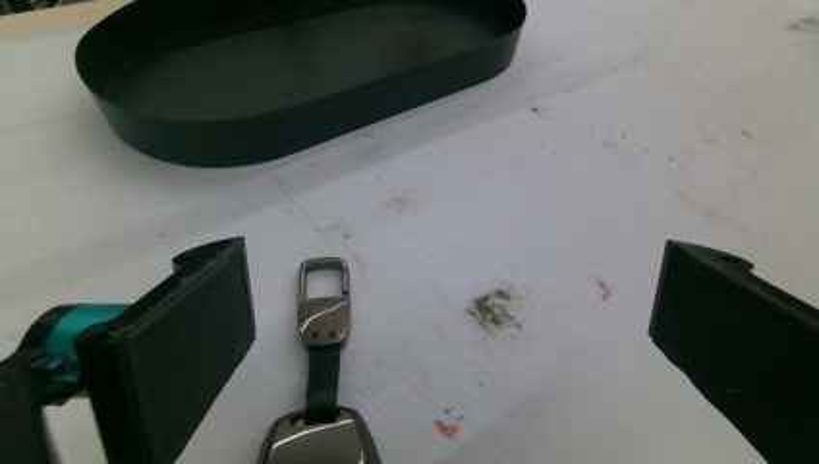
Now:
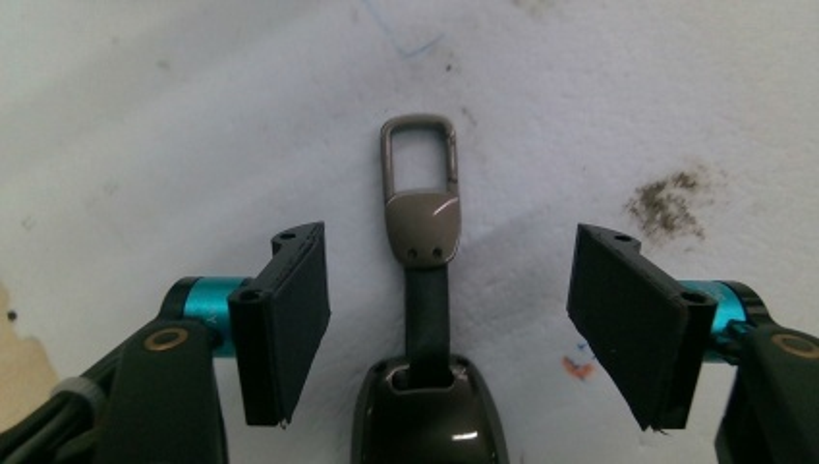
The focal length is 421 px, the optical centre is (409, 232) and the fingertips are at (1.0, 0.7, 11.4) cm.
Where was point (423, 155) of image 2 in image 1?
[328, 283]
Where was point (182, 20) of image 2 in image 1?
[180, 212]
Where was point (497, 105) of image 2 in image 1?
[377, 255]
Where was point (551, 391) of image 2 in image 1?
[427, 450]
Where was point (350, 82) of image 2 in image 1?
[283, 244]
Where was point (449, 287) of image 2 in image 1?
[343, 370]
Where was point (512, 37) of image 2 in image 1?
[386, 221]
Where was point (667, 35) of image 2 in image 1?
[476, 220]
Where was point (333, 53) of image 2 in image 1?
[274, 229]
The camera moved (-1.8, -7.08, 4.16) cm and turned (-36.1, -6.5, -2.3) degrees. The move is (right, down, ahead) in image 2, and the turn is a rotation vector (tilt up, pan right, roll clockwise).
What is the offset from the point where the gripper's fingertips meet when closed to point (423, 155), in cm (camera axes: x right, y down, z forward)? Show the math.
Match in image 1: (328, 283)
Lens distortion: small
With the camera's turn undone = (328, 283) rotated by (36.1, 6.5, 2.3) degrees = (374, -5)
Parallax in y = -5 − 155 = -160 px
Pixels from centre = -5 − 232 = -237 px
Depth = (focal length × move down − pixels from centre × move ahead) / parallax = (421 × (-7.08) − (-237) × 4.16) / (-160) = (-2980.68 − (-985.92)) / (-160) = -1994.76 / (-160) = 12.5 cm
Right of the camera = (x − centre x) × depth / focal length = (423 − 409) × 12.5 / 421 = 0.4 cm
Down from the camera = (y − centre y) × depth / focal length = (155 − 232) × 12.5 / 421 = -2.3 cm
Offset = (right, down, depth) − fingertips = (0.4, -2.3, 12.5) − (1.0, 0.7, 11.4) = (-0.6, -3.0, 1.1) cm
Would the fingertips close on that exact spot? no
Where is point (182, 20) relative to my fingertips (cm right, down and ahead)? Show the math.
Match in image 1: (180, 212)
Lens distortion: small
With the camera's turn undone = (180, 212) rotated by (36.1, 6.5, 2.3) degrees = (194, -106)
Parallax in y = -106 − 20 = -126 px
Pixels from centre = -106 − 232 = -338 px
Depth = (focal length × move down − pixels from centre × move ahead) / parallax = (421 × (-7.08) − (-338) × 4.16) / (-126) = (-2980.68 − (-1406.08)) / (-126) = -1574.6 / (-126) = 12.5 cm
Right of the camera = (x − centre x) × depth / focal length = (182 − 409) × 12.5 / 421 = -6.7 cm
Down from the camera = (y − centre y) × depth / focal length = (20 − 232) × 12.5 / 421 = -6.3 cm
Offset = (right, down, depth) − fingertips = (-6.7, -6.3, 12.5) − (1.0, 0.7, 11.4) = (-7.7, -7.0, 1.1) cm
Would the fingertips close on that exact spot? no
